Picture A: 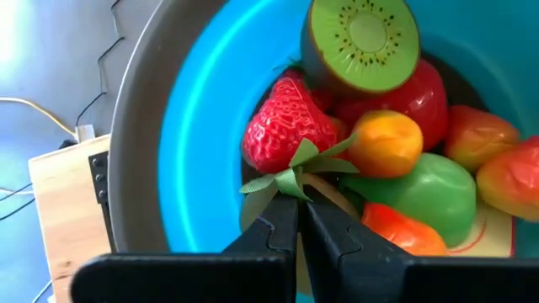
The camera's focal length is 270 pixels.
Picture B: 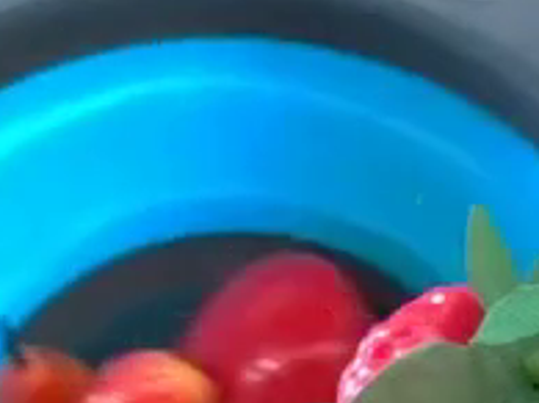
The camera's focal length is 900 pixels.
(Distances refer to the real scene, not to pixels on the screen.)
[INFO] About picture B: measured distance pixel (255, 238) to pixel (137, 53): 6cm.
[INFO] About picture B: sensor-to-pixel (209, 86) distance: 22cm.
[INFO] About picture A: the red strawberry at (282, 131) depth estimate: 10cm.
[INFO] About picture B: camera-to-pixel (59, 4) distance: 20cm.
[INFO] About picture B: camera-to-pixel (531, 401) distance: 9cm.
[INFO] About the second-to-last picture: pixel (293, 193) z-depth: 9cm.
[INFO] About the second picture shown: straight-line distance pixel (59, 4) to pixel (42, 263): 6cm.
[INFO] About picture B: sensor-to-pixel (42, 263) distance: 23cm.
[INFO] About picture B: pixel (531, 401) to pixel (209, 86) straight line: 15cm.
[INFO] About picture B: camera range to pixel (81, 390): 20cm.
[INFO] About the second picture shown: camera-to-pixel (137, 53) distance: 22cm.
